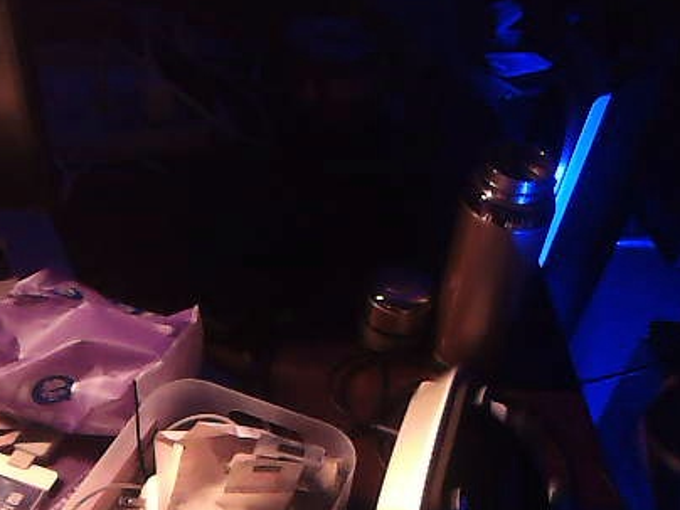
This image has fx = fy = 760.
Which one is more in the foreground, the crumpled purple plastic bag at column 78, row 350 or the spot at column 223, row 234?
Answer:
The nearer one is the crumpled purple plastic bag at column 78, row 350.
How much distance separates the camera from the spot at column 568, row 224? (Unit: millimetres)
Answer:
It's about 910 mm away.
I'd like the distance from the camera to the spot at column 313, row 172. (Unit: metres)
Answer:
That's 0.903 m.
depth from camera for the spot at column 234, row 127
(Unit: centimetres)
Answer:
90.6 cm, roughly.
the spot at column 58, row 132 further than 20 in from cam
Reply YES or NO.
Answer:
YES
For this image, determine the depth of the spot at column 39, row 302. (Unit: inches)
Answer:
It's 23.0 in away.
